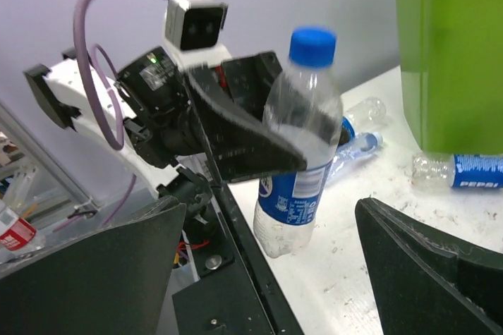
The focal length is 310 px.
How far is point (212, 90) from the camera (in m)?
0.24
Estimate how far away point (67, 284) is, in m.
0.07
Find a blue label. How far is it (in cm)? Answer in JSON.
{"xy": [482, 171], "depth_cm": 49.5}
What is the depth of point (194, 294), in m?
0.52
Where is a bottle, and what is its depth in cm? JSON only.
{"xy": [302, 116], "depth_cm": 21.2}
